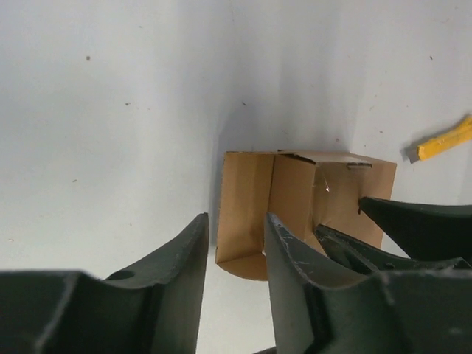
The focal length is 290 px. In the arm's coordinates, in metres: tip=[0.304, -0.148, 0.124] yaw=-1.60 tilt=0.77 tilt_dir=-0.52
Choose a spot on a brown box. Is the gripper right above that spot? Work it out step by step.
Brown box: at (310, 188)
Where the gripper would land: (181, 174)
Offset right in the image ≈ 0.091 m
Offset up in the image ≈ -0.009 m
Image right, in the arm's axes = (cos(yaw), sin(yaw)) = (cos(-1.60), sin(-1.60)) = (-0.029, -1.000)
Image up, in the arm's axes = (-sin(yaw), cos(yaw)) = (1.000, -0.029)
Move = offset right × image right + offset up × image up = 0.091 × (-0.029, -1.000) + (-0.009) × (1.000, -0.029) = (-0.012, -0.091) m
Target = tip + move = (0.304, -0.148) + (-0.012, -0.091) = (0.292, -0.239) m
Length of the move = √((-0.012)² + (-0.091)²) = 0.092 m
Lined up (within 0.02 m)? 0.092 ≥ 0.02, so no
